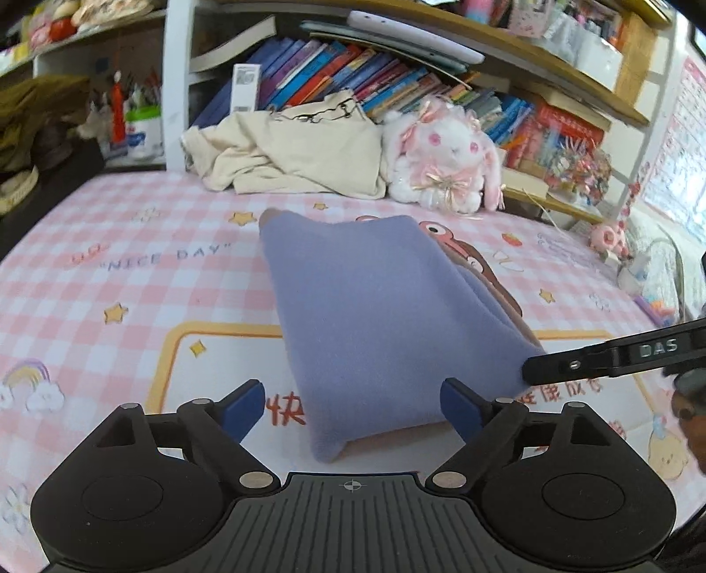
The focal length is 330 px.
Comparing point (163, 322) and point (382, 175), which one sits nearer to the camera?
point (163, 322)

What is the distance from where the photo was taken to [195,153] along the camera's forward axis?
0.425 m

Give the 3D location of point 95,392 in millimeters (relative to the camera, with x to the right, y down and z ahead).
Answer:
(-194, 66, 185)

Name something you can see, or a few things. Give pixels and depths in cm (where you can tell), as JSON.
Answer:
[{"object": "pink checked tabletop", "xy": [133, 282], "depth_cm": 27.5}, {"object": "cream garment", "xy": [291, 150], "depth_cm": 45.6}, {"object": "plush rabbit", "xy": [441, 159], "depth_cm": 44.5}, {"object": "bookshelf", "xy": [177, 88], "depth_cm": 38.3}, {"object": "lavender garment", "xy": [375, 318]}]

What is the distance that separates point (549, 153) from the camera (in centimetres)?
55.5

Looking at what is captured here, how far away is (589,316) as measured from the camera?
1.211 feet

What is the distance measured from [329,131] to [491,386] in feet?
1.460

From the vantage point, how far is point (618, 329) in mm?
362

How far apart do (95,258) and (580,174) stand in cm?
86.7

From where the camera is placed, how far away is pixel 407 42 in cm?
39.7

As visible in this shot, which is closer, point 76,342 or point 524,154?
point 76,342

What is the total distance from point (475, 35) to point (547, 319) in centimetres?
48.9

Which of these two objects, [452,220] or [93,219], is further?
[452,220]

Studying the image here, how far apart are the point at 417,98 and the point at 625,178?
525mm

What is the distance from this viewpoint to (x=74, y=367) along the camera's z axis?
0.193 meters

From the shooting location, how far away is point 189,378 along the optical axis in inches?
8.56

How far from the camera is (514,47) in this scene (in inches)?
15.11

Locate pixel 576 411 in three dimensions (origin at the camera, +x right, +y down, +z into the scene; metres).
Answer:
(0.068, 0.033, 0.080)
